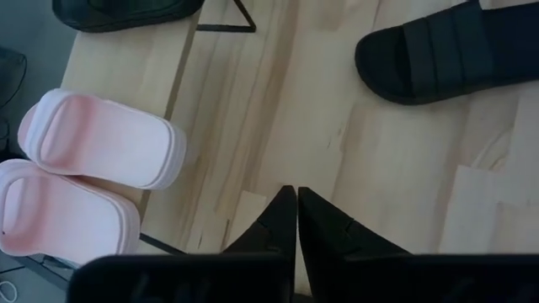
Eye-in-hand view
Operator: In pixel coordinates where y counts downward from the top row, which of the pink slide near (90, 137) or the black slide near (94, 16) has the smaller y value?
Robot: the black slide
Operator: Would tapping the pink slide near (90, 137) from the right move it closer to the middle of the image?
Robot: no
